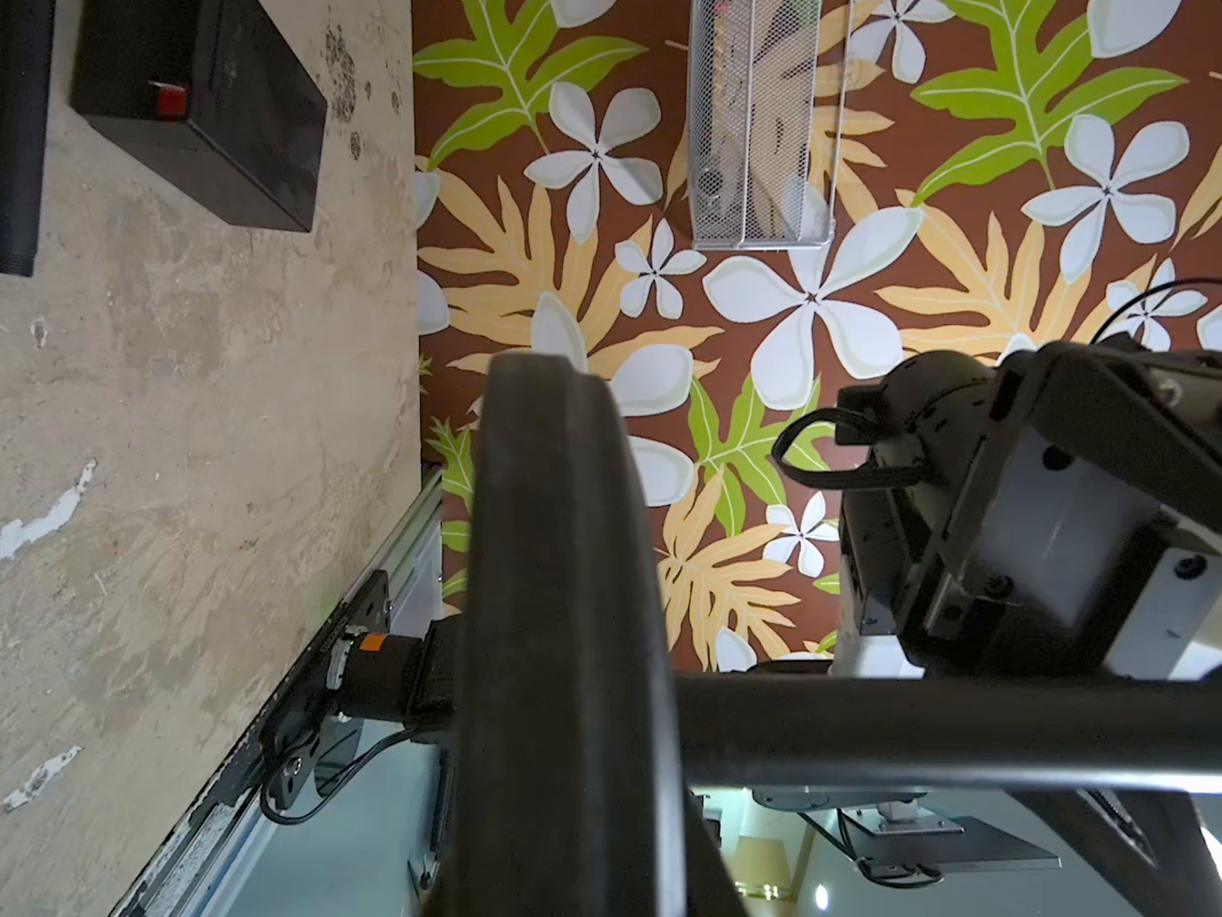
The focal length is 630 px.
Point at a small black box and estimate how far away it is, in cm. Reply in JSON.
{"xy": [193, 87], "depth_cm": 23.4}
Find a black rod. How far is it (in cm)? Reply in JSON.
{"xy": [0, 176], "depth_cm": 19.7}
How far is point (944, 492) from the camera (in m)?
0.197
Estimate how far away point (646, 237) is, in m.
0.676
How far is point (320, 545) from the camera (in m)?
0.478
